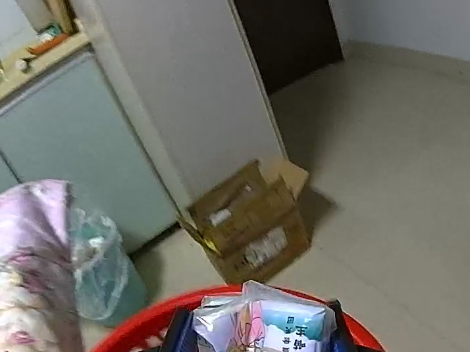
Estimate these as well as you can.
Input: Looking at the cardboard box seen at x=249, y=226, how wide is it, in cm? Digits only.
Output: 30.7
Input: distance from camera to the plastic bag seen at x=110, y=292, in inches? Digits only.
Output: 42.0
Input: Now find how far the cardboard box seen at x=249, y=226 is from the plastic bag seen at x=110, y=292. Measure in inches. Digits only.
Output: 17.0
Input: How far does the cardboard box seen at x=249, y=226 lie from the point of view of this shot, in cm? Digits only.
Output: 103.3
